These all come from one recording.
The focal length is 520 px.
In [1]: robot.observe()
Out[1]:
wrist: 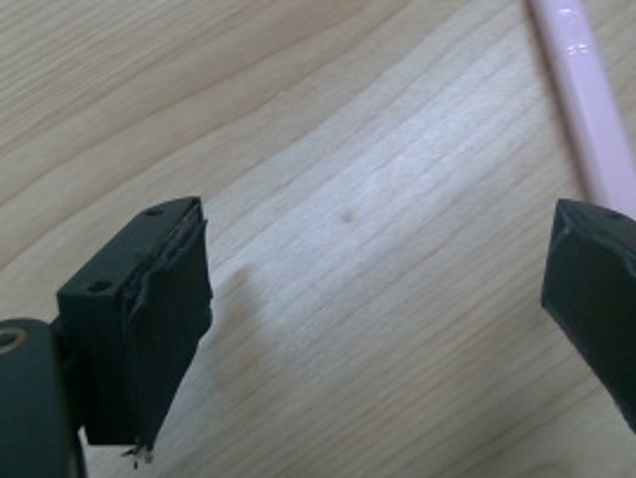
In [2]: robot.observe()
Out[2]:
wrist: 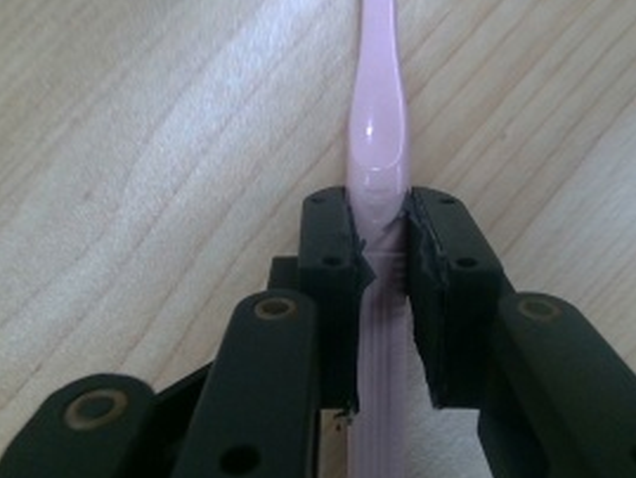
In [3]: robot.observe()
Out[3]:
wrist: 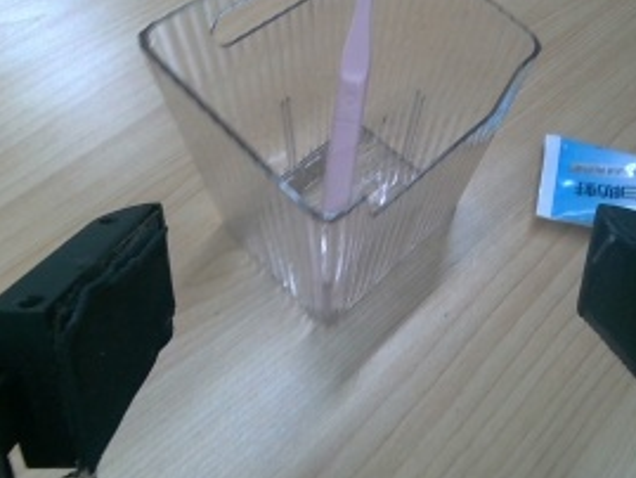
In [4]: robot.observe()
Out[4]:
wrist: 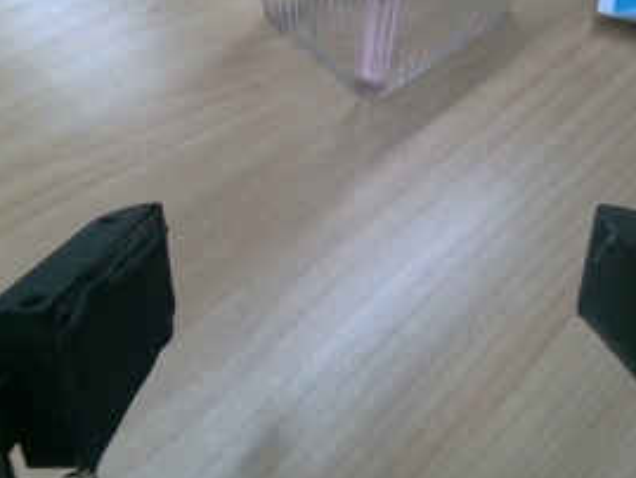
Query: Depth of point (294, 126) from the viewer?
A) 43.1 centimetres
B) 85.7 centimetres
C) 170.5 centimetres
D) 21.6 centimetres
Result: D)
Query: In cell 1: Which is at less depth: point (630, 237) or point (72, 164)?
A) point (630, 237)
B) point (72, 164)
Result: A)
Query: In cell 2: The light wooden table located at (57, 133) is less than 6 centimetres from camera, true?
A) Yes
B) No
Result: B)
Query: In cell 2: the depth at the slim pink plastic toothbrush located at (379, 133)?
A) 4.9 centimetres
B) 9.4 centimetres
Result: B)
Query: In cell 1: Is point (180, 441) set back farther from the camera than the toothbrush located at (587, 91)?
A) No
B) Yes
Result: A)
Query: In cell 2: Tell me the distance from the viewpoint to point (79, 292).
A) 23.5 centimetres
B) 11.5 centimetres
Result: B)
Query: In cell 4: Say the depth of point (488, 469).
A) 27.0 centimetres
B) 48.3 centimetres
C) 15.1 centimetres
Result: C)
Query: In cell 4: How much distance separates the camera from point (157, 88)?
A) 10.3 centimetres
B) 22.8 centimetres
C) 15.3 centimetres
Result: B)
